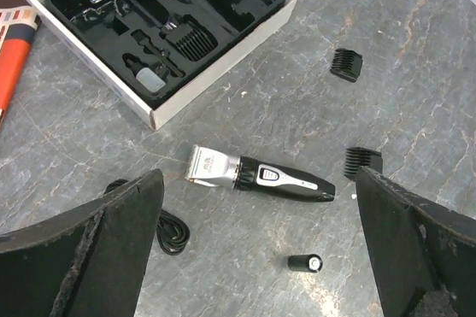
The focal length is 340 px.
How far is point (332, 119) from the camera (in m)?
0.480
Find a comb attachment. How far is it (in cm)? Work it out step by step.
Position in the image: (346, 64)
Endpoints: (333, 60), (360, 69)
Size in pixels = sqrt((360 - 333)^2 + (69 - 60)^2) = 28 px
Real size: about 4.4 cm
Distance from the camera = focal length * real size / size in pixels = 340 * 4.4 / 28 = 53.4 cm
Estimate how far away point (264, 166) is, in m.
0.392
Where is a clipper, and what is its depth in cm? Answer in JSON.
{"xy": [258, 174], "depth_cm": 38.5}
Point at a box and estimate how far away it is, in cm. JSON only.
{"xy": [214, 66], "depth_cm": 41.6}
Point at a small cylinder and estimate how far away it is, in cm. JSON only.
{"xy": [305, 264], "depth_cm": 34.3}
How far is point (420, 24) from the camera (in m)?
0.585
